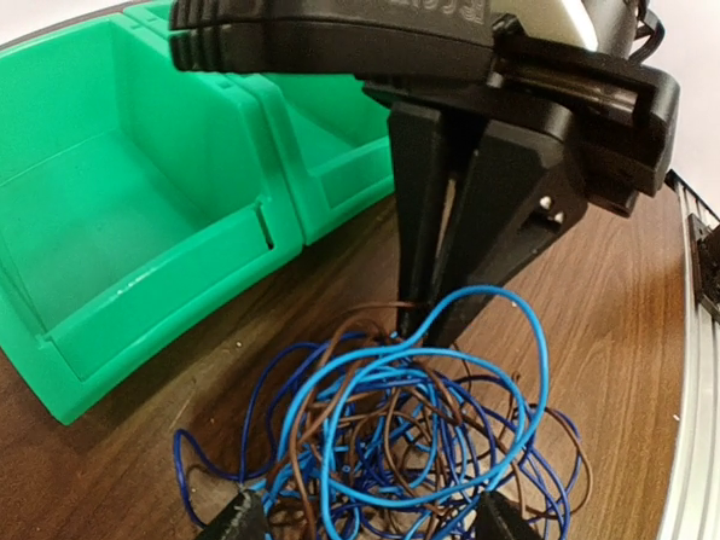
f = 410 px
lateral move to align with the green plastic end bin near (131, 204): 13 cm to the left
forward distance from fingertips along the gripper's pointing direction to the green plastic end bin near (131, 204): 13 cm
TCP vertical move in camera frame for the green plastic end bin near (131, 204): Up
